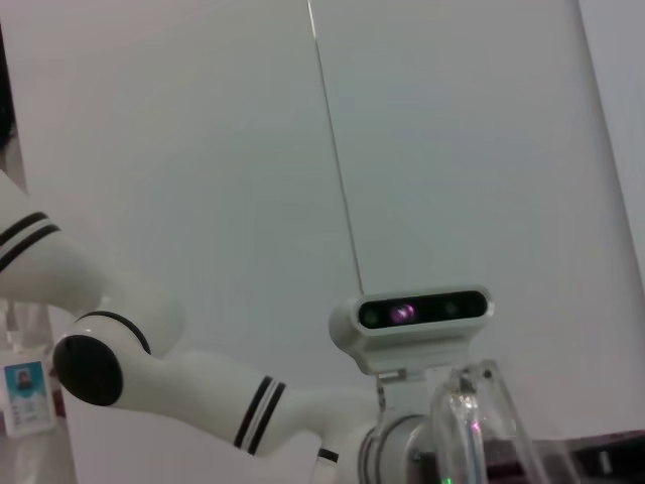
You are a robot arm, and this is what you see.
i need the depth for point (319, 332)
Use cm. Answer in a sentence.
Looking through the camera, point (319, 332) is about 76.6 centimetres away.
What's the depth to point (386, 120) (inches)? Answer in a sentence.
From where the picture was taken, point (386, 120) is about 30.3 inches away.
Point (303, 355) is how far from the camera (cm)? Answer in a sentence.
The range from the camera to point (303, 355) is 76.5 centimetres.
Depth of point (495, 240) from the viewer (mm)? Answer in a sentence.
The depth of point (495, 240) is 782 millimetres.
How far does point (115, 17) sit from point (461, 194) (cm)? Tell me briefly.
Straight-line distance, point (461, 194) to point (115, 17): 48.6 centimetres.
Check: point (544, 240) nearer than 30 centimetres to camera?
No
